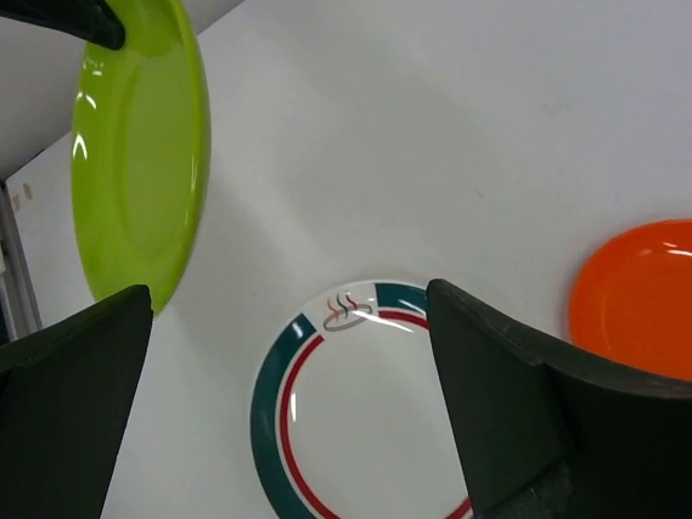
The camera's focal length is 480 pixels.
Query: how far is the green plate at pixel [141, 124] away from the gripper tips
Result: It's 0.126 m.
